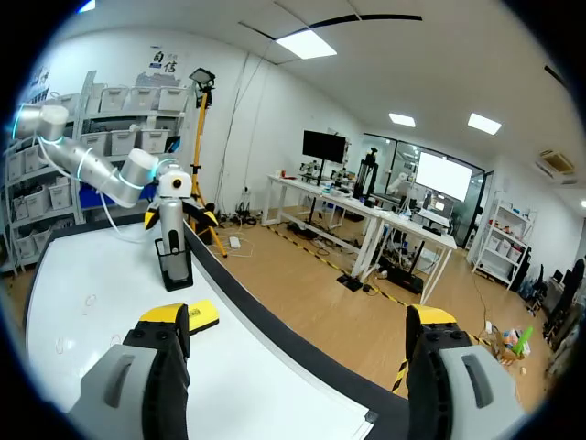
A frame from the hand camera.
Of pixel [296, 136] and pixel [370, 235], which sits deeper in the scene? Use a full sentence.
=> Checking pixel [296, 136] against pixel [370, 235], the farther from the camera turns out to be pixel [296, 136].
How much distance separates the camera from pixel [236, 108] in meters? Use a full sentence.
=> The camera sees pixel [236, 108] at a depth of 2.33 meters.
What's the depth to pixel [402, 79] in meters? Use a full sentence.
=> The range from the camera to pixel [402, 79] is 1.96 meters.
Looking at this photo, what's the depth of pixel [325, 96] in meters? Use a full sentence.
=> The depth of pixel [325, 96] is 3.58 meters.
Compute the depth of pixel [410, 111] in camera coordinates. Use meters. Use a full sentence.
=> Relative to the camera, pixel [410, 111] sits at a depth of 3.00 meters.
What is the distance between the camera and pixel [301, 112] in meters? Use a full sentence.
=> The picture puts pixel [301, 112] at a depth of 3.27 meters.
